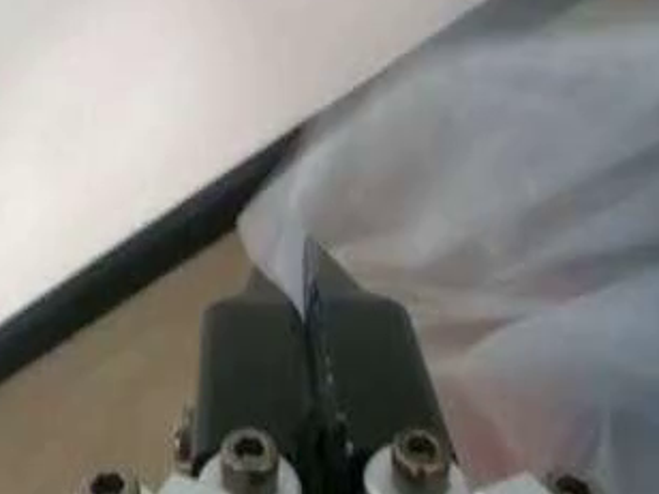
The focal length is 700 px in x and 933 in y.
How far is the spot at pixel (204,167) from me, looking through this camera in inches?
The spot at pixel (204,167) sits about 20.0 in away.
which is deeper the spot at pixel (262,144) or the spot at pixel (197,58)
The spot at pixel (262,144), it's more distant.
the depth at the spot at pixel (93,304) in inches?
The spot at pixel (93,304) sits about 21.4 in away.
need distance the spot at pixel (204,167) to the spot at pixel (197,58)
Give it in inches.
That's roughly 3.4 in.
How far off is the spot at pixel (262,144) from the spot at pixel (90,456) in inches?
Around 8.9 in.
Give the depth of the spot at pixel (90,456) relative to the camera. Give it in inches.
20.5 in or so.
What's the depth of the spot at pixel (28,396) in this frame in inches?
21.5 in from the camera.
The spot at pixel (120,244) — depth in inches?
The camera is 20.3 in from the spot at pixel (120,244).
